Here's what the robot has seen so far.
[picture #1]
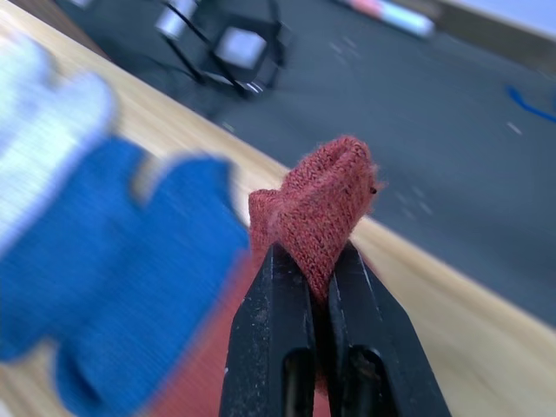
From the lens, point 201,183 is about 23.0 cm away.
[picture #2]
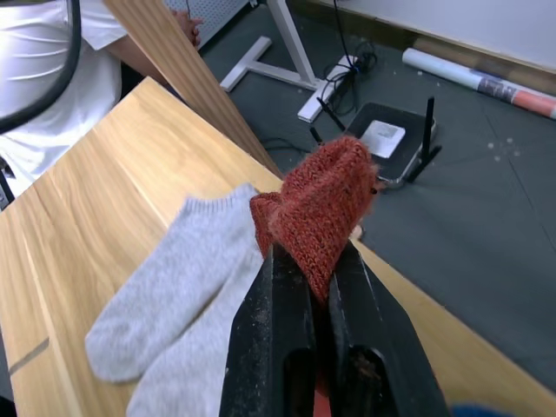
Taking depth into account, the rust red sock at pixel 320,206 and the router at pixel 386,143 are 96.4 cm apart.
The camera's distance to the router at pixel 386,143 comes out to 96.9 cm.
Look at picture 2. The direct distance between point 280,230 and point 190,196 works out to 26.6 cm.
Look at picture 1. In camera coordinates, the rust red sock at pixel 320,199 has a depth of 7.5 cm.
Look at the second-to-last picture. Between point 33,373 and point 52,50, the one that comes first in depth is point 33,373.
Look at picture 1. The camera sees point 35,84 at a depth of 29.6 cm.
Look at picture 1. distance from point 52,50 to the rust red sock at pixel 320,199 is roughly 34.6 cm
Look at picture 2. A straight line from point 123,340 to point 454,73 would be 111.0 cm long.
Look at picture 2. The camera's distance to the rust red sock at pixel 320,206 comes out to 7.2 cm.
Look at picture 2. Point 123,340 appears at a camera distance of 27.1 cm.
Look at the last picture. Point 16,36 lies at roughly 58.8 cm from the camera.
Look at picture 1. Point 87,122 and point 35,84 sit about 7.5 cm from each other.
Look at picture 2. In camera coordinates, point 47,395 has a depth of 28.2 cm.
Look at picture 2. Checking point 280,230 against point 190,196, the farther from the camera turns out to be point 190,196.
